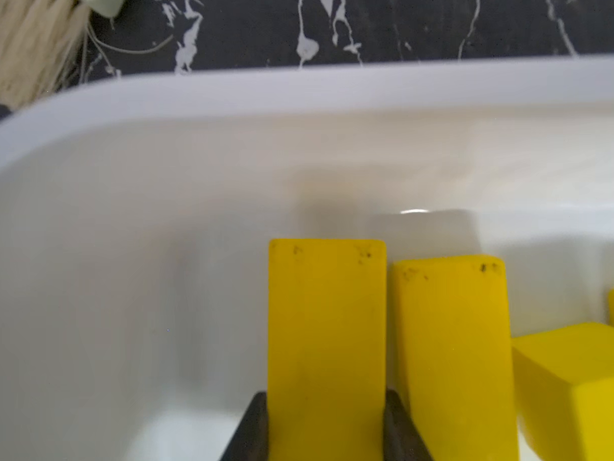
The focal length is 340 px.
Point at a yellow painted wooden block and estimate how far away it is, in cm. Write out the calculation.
Pixel: (328, 275)
Endpoints: (268, 384), (385, 385)
Apparent size = √((385 − 268)² + (385 − 384)²) = 117 px
Physical size ≈ 2.8 cm
Depth = focal length × physical size ÷ apparent size = 340 × 2.8 ÷ 117 = 8.1 cm
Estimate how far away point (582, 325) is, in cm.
10.2
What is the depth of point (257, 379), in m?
0.11
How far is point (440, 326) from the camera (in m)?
0.09
